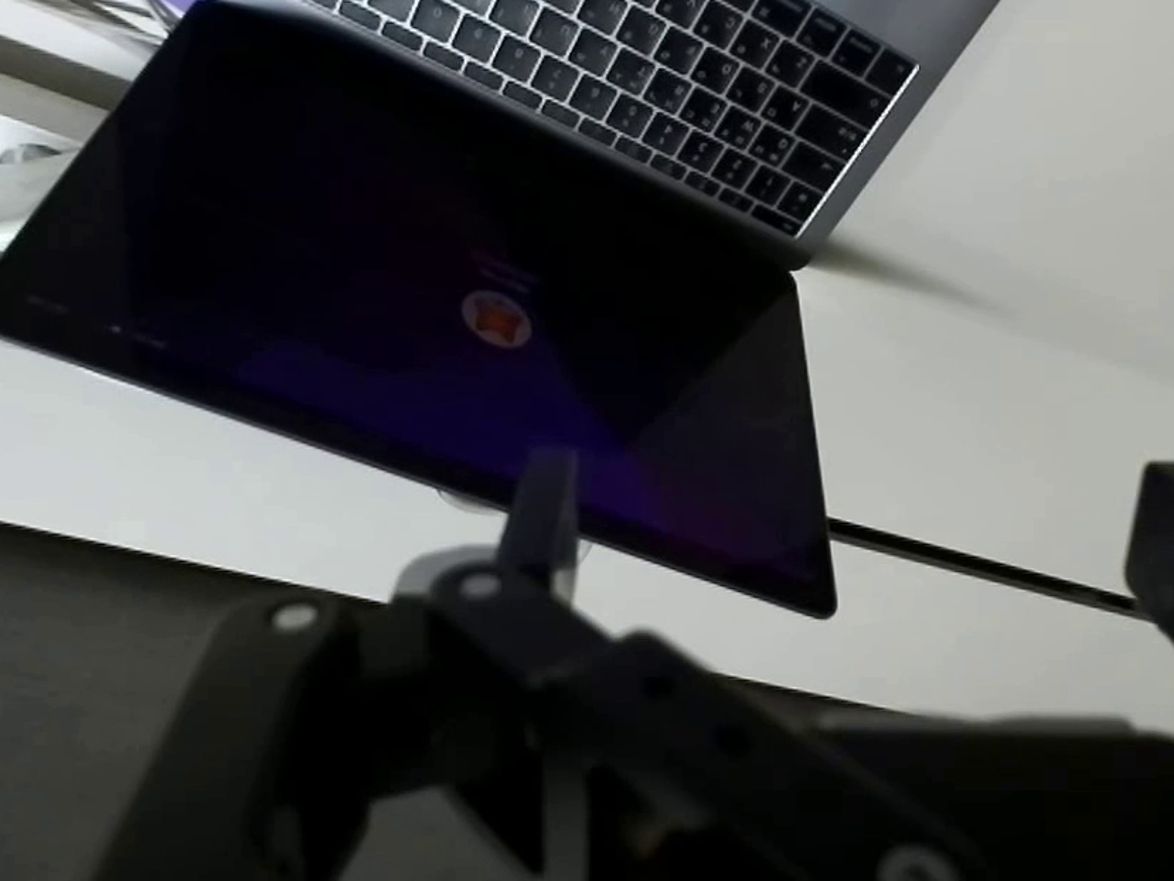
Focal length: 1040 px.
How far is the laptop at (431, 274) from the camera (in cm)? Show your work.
Real span ≈ 30.1 cm
Edge pixels: (78, 153), (811, 404)
Apparent span = √((811 - 78)² + (404 - 153)²) = 775 px
Distance from the camera = focal length · real span / apparent span = 1040 · 30.1 / 775 = 40.4 cm
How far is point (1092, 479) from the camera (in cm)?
66.3
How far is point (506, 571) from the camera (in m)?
0.12
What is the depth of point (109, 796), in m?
0.58
